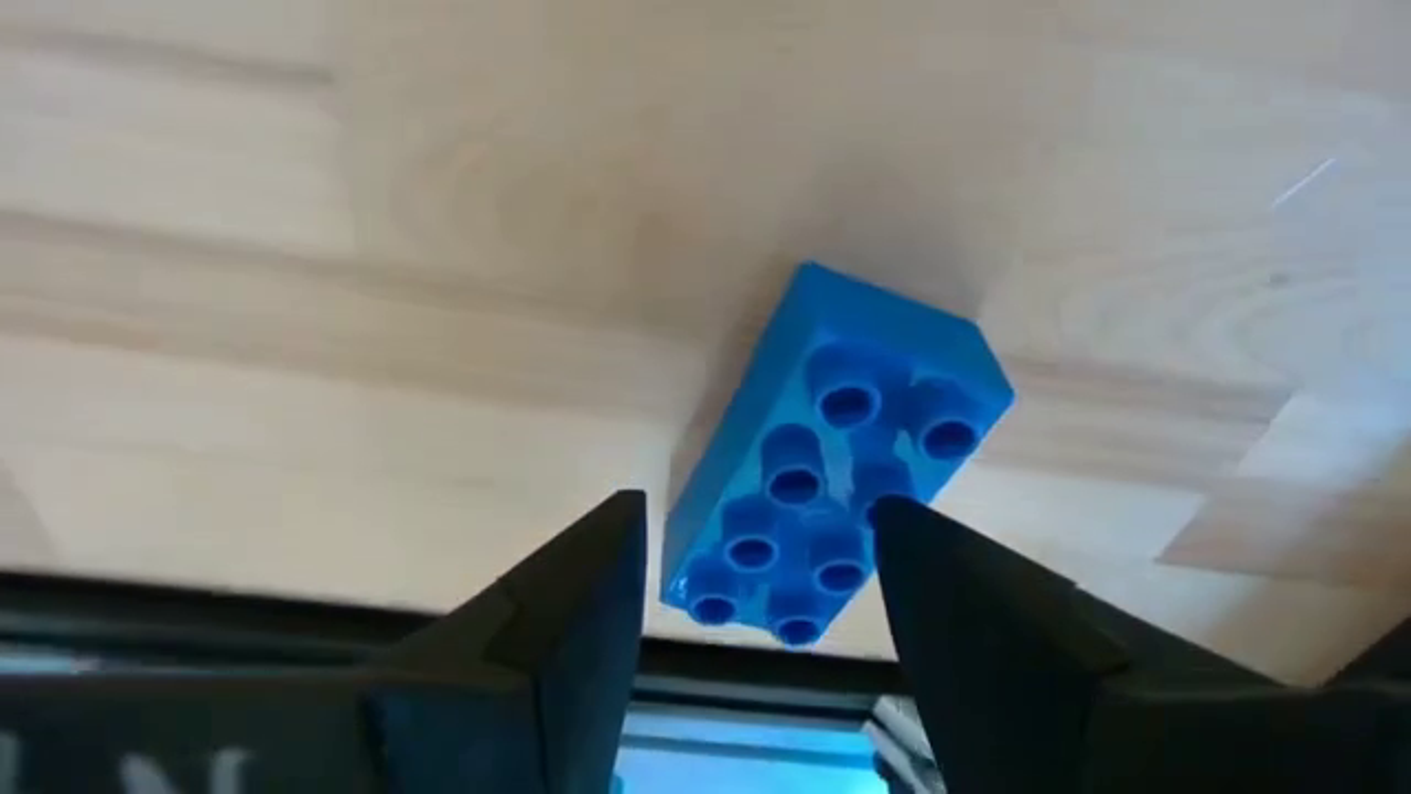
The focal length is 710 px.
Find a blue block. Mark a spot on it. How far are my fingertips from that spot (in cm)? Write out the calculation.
Where the fingertips would meet: pixel (773, 511), depth: about 10.9 cm
Blue block: pixel (874, 395), depth: about 9.0 cm
Forward = object depth - fingertip depth = 9.0 - 10.9 = -1.9 cm
Right of the fingertips: about 1.1 cm
Down from the fingertips: about -1.8 cm
Straight-line distance = sqrt(forward^2 + right^2 + down^2) = sqrt((-1.9)^2 + 1.1^2 + (-1.8)^2) = 2.8 cm
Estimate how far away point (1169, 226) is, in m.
0.10
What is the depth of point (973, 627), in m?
0.07
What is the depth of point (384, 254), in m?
0.10
